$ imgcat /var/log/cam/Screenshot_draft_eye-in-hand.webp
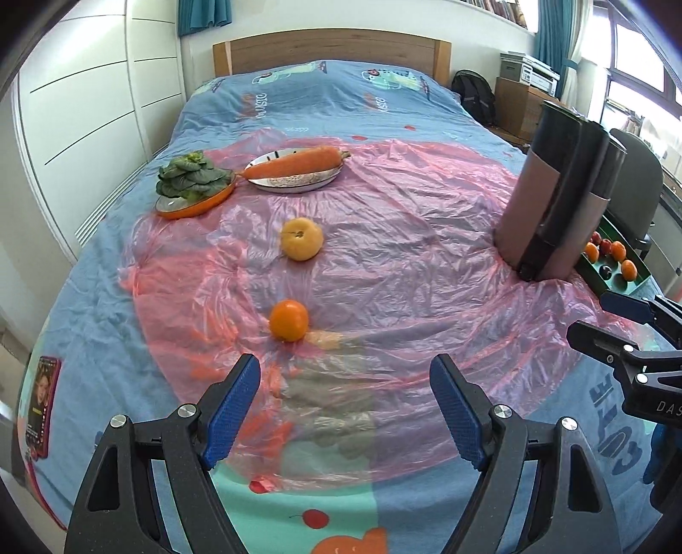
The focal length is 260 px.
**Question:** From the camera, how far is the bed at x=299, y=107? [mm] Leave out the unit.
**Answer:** 884

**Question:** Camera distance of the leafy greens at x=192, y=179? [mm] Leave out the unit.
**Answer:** 376

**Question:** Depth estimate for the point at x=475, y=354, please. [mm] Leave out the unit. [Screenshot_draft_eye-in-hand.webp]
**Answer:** 221

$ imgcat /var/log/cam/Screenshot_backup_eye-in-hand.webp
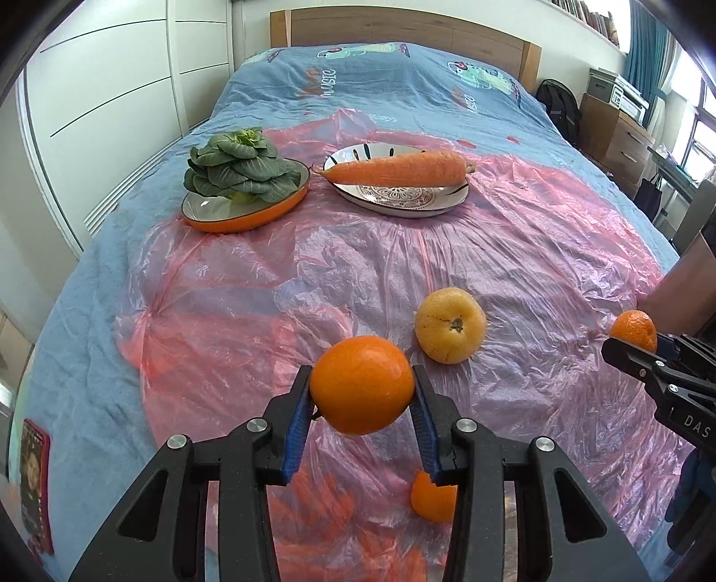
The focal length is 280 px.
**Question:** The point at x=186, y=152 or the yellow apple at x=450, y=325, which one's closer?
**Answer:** yellow apple at x=450, y=325

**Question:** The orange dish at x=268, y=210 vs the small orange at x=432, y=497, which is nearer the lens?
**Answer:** small orange

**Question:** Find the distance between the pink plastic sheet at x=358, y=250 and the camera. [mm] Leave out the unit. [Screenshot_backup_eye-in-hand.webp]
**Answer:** 243

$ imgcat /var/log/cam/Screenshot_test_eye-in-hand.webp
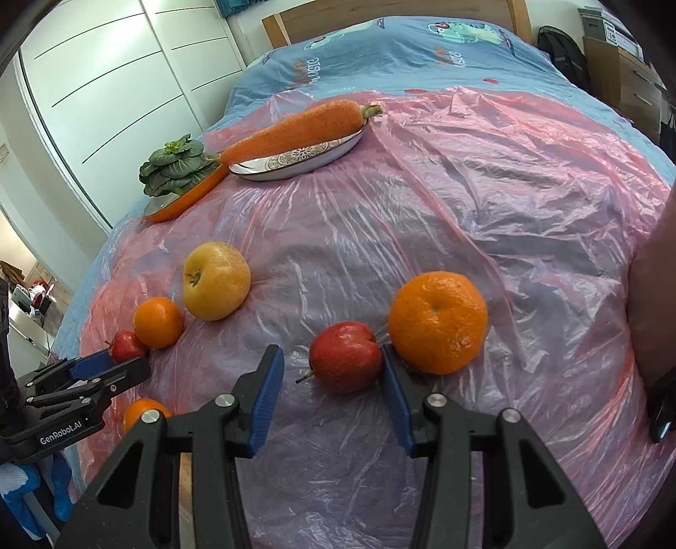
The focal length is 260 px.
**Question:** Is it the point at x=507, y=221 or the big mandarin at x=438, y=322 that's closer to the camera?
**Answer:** big mandarin at x=438, y=322

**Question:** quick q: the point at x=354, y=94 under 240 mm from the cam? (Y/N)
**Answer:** N.

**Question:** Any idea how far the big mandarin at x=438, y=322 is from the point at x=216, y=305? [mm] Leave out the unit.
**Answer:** 126

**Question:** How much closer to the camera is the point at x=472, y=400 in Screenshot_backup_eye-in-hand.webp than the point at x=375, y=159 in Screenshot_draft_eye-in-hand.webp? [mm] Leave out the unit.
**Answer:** 340

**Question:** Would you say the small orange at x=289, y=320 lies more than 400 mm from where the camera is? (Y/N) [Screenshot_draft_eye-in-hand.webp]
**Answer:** N.

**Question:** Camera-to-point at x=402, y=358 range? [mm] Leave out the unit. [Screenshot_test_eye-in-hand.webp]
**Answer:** 104

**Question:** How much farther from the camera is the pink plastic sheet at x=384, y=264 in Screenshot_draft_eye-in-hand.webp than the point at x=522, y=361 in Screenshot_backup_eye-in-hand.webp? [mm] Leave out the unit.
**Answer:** 117

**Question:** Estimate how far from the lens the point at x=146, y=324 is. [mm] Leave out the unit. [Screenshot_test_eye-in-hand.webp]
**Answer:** 154

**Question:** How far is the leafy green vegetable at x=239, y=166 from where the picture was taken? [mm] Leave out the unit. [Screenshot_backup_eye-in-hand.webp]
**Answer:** 255

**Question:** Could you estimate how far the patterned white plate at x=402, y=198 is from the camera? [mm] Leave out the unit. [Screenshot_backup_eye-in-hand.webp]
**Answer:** 299

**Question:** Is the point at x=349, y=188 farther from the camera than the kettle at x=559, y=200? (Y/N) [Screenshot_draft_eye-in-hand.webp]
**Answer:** Y.

